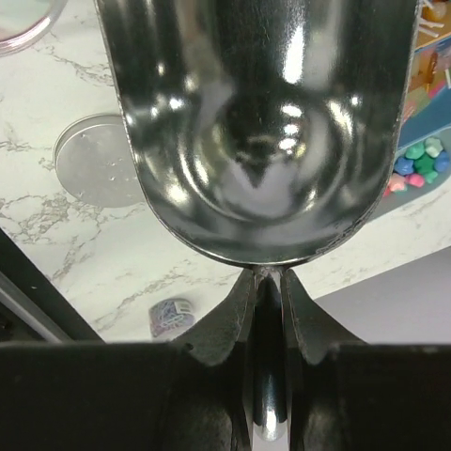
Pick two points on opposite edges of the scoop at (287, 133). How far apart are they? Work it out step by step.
Real size ≈ 8.8 cm
Opposite edges: (128, 133), (397, 133)
Size in the image = 397 − 128 = 269 px
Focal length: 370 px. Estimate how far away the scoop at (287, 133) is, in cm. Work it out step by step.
Distance from the camera = focal length × real size ÷ size in the image = 370 × 8.8 ÷ 269 = 12.1 cm
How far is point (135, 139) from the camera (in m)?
0.12
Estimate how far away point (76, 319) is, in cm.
44.9
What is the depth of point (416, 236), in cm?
62.7
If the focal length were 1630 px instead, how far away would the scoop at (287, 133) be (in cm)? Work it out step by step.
Distance from the camera = focal length × real size ÷ size in the image = 1630 × 8.8 ÷ 269 = 53.3 cm
